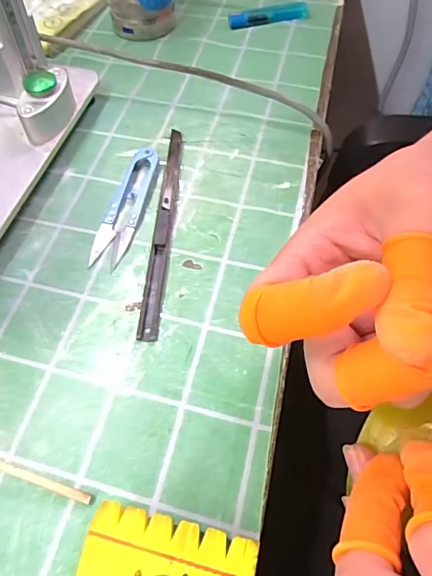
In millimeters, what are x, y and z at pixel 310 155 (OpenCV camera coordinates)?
(71, -100, 344)

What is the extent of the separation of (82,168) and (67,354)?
0.151 m

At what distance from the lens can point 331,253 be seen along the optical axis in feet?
0.623

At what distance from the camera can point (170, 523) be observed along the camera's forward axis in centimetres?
19.3

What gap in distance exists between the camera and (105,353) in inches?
10.11

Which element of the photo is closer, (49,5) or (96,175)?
(96,175)

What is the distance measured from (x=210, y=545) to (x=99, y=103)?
331mm

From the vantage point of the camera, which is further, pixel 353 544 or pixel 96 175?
pixel 96 175

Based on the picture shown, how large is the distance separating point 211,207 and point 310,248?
0.450 ft

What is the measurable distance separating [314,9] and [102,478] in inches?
18.11

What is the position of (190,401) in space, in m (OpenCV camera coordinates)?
(-0.014, 0.060, 0.244)

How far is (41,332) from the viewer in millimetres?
262

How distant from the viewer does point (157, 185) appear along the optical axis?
322mm

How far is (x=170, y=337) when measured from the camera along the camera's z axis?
0.859 ft

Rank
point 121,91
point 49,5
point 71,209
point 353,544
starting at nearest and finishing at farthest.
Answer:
point 353,544
point 71,209
point 121,91
point 49,5

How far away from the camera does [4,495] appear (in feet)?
0.713

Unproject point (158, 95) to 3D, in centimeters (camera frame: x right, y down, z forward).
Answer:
(-4.9, -16.5, 37.9)

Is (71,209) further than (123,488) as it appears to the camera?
Yes

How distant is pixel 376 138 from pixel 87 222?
275 millimetres

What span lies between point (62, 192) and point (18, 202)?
1.46 inches

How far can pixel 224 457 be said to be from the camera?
22.9 centimetres

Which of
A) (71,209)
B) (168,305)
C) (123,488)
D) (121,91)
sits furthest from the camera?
(121,91)

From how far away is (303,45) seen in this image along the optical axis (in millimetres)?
420
